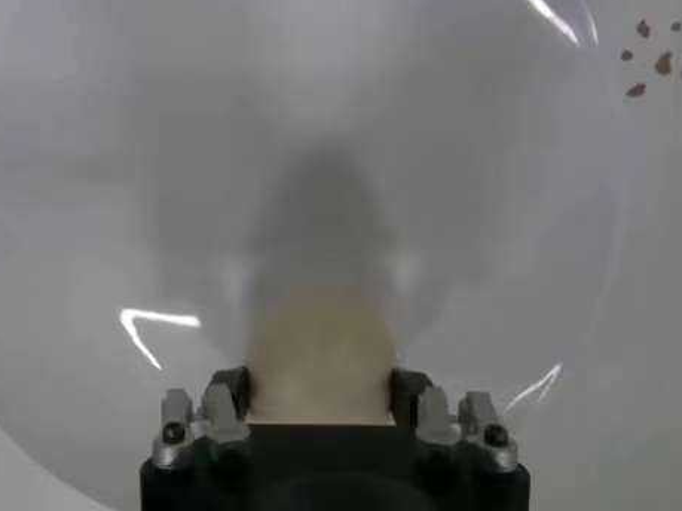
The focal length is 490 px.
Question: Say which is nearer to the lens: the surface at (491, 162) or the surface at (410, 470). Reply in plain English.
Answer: the surface at (410, 470)

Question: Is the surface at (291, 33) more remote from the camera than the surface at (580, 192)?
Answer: No

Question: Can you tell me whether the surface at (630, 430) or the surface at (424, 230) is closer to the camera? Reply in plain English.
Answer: The surface at (424, 230) is closest.

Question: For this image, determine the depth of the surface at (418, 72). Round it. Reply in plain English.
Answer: Its depth is about 23 cm.

